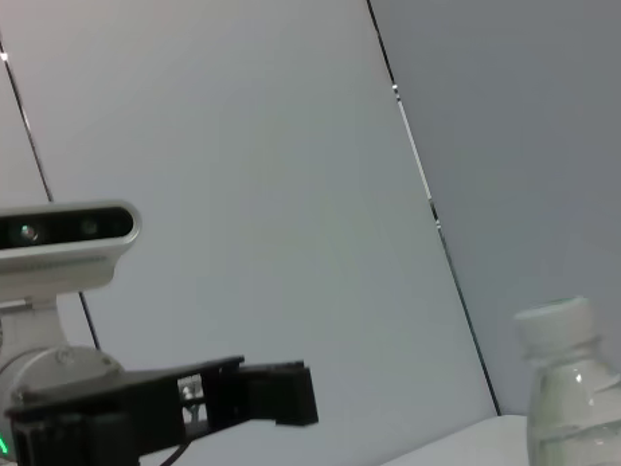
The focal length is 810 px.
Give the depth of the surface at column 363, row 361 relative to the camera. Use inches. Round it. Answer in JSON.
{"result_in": 35}
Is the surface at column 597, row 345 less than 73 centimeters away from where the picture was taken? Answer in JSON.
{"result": true}
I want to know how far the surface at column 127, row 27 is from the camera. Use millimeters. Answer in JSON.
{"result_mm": 850}
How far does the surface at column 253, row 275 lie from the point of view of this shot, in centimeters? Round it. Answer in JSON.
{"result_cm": 86}
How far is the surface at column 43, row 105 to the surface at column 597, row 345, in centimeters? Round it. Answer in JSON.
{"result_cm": 63}
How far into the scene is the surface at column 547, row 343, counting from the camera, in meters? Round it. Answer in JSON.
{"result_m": 0.34}
